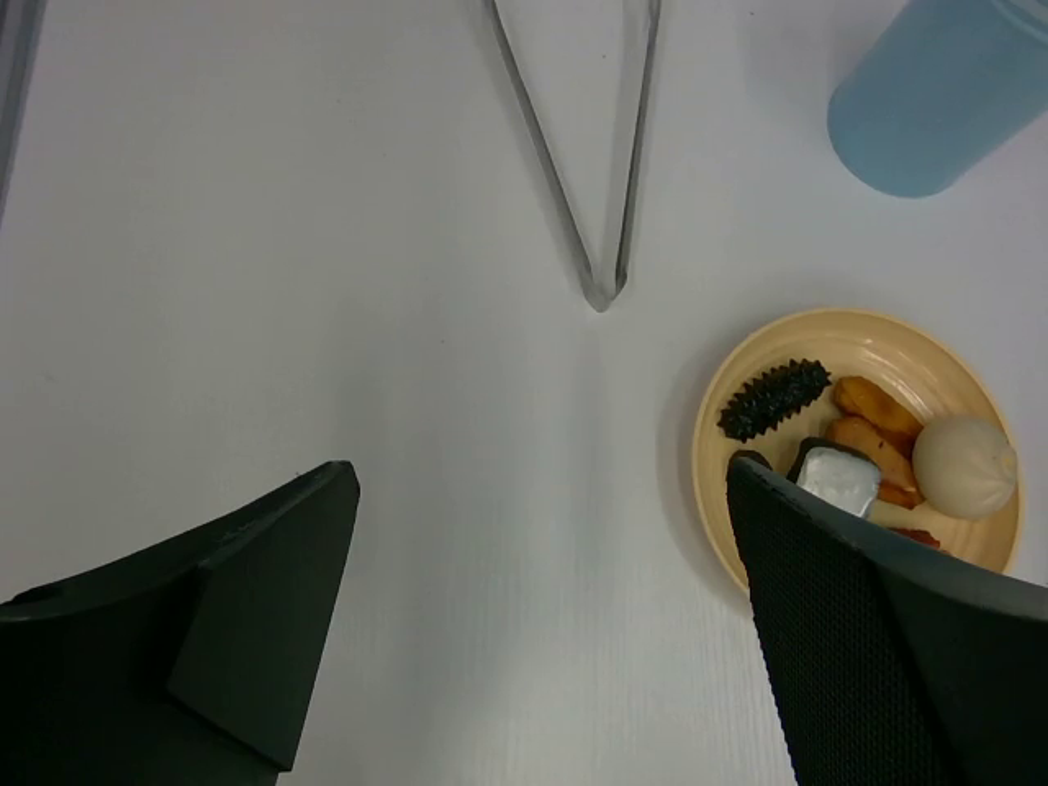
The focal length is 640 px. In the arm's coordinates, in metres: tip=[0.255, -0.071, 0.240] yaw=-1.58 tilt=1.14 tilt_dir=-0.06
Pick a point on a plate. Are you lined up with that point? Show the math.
Plate: pixel (878, 347)
Spot straight below the gripper: (501, 531)
Error right in the picture ≈ 0.235 m
Error up in the picture ≈ 0.112 m
Picture right, in the arm's axes = (cos(yaw), sin(yaw)) = (cos(-1.58), sin(-1.58)) = (-0.009, -1.000)
Picture up, in the arm's axes = (-sin(yaw), cos(yaw)) = (1.000, -0.009)
Move = error right * picture right + error up * picture up = 0.235 * (-0.009, -1.000) + 0.112 * (1.000, -0.009) = (0.110, -0.236) m
Target = tip + move = (0.255, -0.071) + (0.110, -0.236) = (0.365, -0.307) m
Distance to move = sqrt(0.110^2 + (-0.236)^2) = 0.260 m
Lined up (within 0.02 m)? 0.260 >= 0.02, so no
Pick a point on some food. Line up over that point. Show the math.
Food: pixel (966, 465)
Spot straight below the gripper: (501, 531)
Error right in the picture ≈ 0.255 m
Error up in the picture ≈ 0.032 m
Picture right, in the arm's axes = (cos(yaw), sin(yaw)) = (cos(-1.58), sin(-1.58)) = (-0.009, -1.000)
Picture up, in the arm's axes = (-sin(yaw), cos(yaw)) = (1.000, -0.009)
Move = error right * picture right + error up * picture up = 0.255 * (-0.009, -1.000) + 0.032 * (1.000, -0.009) = (0.030, -0.255) m
Target = tip + move = (0.255, -0.071) + (0.030, -0.255) = (0.285, -0.326) m
Distance to move = sqrt(0.030^2 + (-0.255)^2) = 0.257 m
Lined up already (within 0.02 m)? 0.257 >= 0.02, so no
